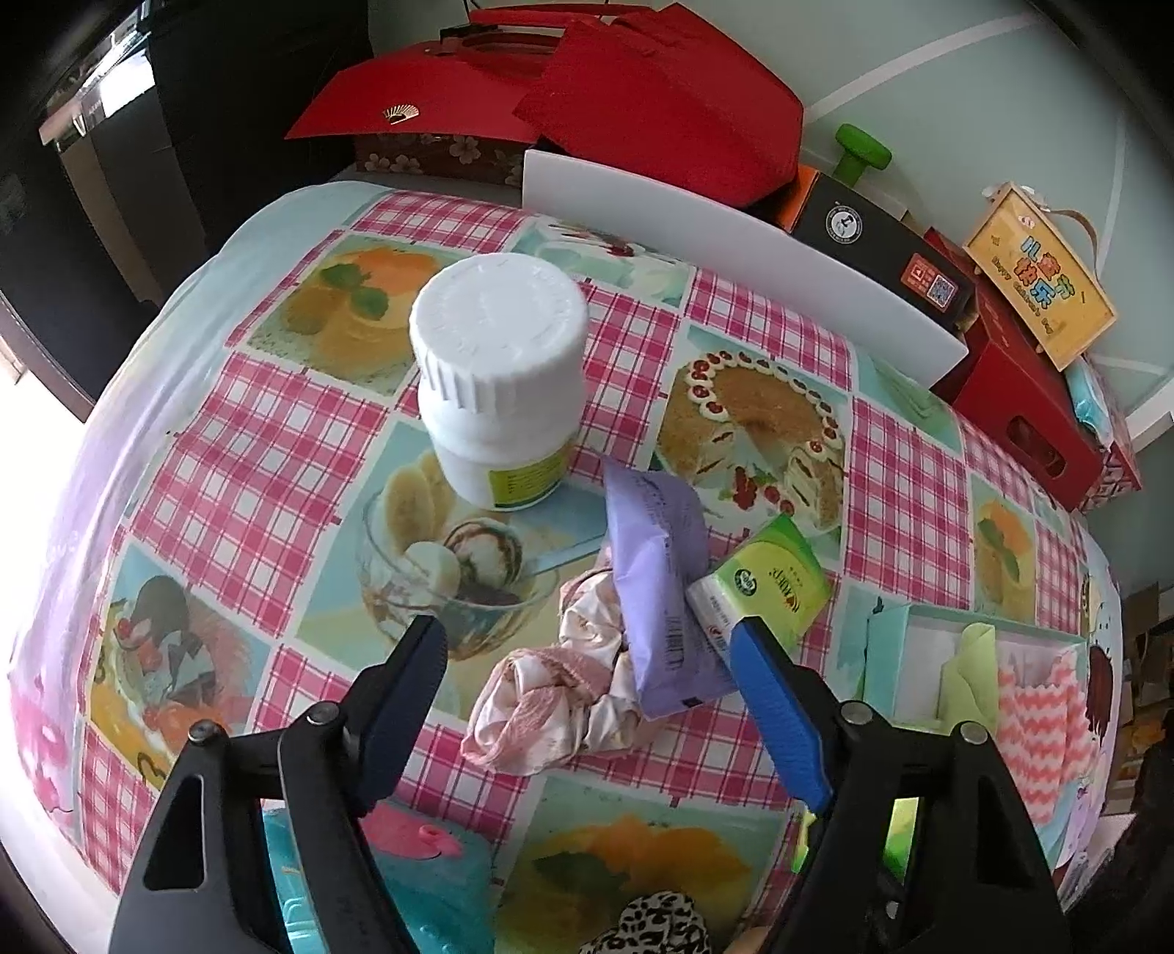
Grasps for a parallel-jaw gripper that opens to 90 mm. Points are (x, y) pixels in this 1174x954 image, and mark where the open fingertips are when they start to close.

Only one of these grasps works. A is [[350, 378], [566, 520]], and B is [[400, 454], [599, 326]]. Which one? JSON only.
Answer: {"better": "B", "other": "slips"}

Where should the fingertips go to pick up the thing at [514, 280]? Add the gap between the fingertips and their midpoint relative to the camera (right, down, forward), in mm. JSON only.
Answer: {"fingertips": [[391, 386], [609, 374]], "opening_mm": 72, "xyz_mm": [-27, -41, 138]}

